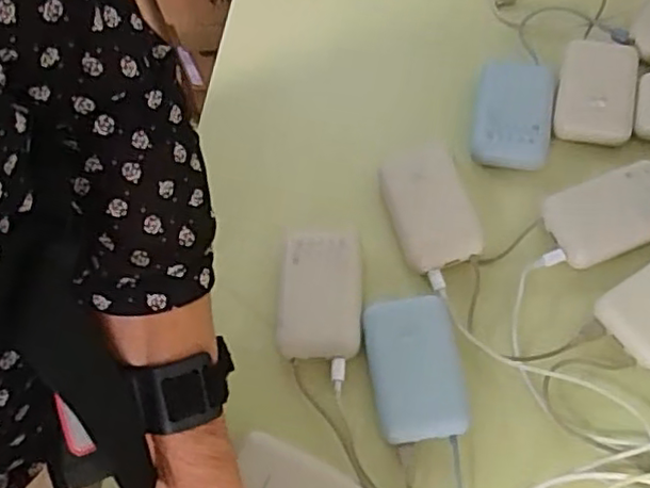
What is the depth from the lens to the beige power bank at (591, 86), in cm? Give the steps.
Opposite edges: (595, 40), (596, 144)
Real size across the view ≈ 9.0 cm
Size in pixels = sqrt((596 - 595)^2 + (144 - 40)^2) = 104 px
Focal length ≈ 680 px
Depth = focal length * real size / size in pixels = 680 * 9.0 / 104 = 58.8 cm
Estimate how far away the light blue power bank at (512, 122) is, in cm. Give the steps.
Opposite edges: (512, 61), (512, 169)
Real size across the view ≈ 9.2 cm
Size in pixels = 169 - 61 = 108 px
Depth = focal length * real size / size in pixels = 680 * 9.2 / 108 = 57.9 cm
